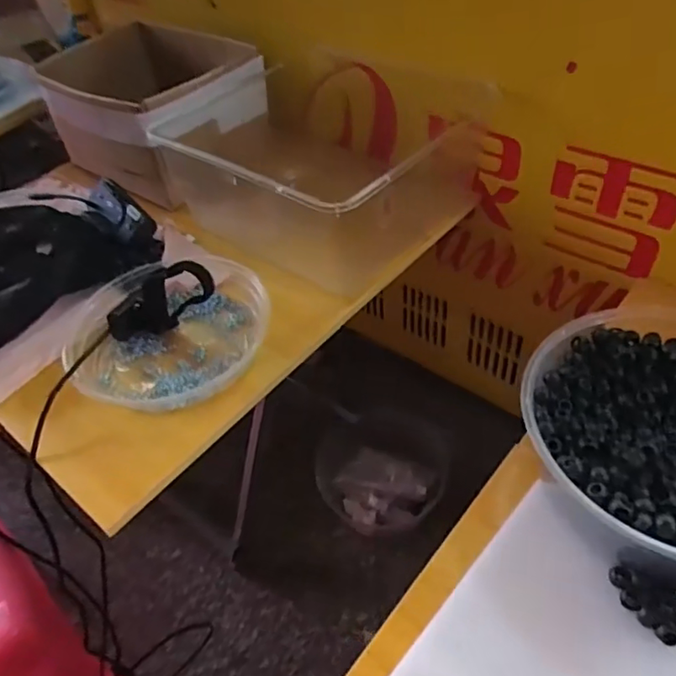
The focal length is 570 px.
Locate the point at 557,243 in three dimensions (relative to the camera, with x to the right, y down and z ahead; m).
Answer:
(0.307, -0.133, 0.796)

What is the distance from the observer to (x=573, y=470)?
1.432 feet

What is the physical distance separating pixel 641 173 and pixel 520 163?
15.4 centimetres

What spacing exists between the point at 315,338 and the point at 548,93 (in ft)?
1.296

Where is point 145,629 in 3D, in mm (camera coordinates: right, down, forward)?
(-372, 562, 1096)

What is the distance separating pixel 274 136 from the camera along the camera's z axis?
3.119 ft

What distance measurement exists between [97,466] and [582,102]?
2.146ft

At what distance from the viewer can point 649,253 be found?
2.342 ft

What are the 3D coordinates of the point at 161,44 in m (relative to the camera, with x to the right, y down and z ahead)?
(-0.327, -0.541, 1.049)

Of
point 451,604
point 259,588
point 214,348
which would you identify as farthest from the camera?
point 259,588

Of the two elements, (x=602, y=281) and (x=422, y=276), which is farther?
(x=422, y=276)

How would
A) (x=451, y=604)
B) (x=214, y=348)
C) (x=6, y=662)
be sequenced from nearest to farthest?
(x=451, y=604), (x=214, y=348), (x=6, y=662)

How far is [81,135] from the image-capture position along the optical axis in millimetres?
958

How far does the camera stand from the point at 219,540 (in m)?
1.254

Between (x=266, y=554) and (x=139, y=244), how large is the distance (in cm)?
66.8

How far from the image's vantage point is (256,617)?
42.51 inches

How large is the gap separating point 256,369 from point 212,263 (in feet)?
0.611

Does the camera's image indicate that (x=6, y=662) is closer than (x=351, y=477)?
Yes

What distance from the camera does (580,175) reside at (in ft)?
2.323

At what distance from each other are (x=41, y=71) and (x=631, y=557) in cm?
107.4

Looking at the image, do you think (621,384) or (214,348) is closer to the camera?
(621,384)

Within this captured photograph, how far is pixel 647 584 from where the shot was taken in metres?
0.447

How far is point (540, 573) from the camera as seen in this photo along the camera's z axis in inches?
18.40
